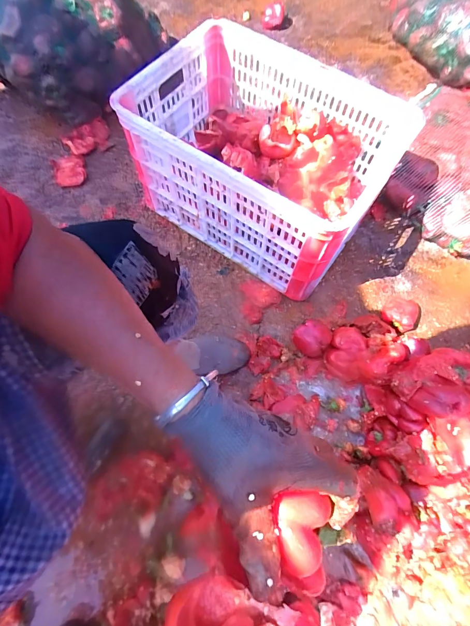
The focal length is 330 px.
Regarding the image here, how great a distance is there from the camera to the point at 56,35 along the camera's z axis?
2.826 ft

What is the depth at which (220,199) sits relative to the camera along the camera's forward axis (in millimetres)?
690

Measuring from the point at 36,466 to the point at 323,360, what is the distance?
0.58m

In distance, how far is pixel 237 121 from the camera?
2.813 feet

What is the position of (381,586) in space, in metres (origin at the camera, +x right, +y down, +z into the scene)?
(0.271, 0.507, 0.618)

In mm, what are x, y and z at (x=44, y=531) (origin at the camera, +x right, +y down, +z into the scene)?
(-188, 216, 330)

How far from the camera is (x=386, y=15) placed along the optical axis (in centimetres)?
131.6

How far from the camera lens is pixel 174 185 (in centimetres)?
75.4

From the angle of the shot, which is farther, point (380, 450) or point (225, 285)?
point (225, 285)

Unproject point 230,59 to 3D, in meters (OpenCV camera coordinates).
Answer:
(-0.011, -0.614, 0.809)

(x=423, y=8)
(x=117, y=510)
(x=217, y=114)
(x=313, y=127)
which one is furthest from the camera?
(x=423, y=8)

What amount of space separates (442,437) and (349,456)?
18.2 centimetres

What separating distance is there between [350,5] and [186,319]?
1483 mm

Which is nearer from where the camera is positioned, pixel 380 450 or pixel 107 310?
pixel 107 310

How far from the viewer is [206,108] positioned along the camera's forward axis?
3.022 ft

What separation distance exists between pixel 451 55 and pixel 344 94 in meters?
0.66

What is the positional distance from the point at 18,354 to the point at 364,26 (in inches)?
60.99

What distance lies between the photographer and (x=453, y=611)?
60.8 centimetres

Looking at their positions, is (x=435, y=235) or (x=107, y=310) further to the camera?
(x=435, y=235)

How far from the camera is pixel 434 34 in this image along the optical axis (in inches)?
40.94

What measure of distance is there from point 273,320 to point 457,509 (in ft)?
1.62

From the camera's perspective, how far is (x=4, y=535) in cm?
31.5

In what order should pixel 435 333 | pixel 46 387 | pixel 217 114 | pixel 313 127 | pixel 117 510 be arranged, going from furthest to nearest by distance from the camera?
pixel 217 114, pixel 435 333, pixel 313 127, pixel 117 510, pixel 46 387
